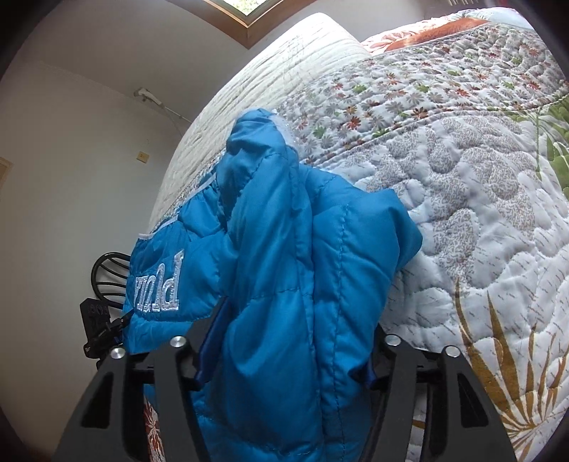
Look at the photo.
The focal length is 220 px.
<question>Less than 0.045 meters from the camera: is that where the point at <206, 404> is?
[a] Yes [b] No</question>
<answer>[b] No</answer>
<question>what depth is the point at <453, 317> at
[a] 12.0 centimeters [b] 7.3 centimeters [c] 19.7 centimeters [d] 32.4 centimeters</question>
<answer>[b] 7.3 centimeters</answer>
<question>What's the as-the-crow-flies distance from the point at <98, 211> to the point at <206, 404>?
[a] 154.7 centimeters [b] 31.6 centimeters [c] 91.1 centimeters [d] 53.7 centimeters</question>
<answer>[a] 154.7 centimeters</answer>
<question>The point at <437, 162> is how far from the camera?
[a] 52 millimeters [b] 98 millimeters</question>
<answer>[b] 98 millimeters</answer>
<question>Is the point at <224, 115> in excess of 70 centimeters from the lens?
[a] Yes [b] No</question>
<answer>[b] No</answer>
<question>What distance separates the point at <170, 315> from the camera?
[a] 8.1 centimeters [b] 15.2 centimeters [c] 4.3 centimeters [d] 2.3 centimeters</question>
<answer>[b] 15.2 centimeters</answer>
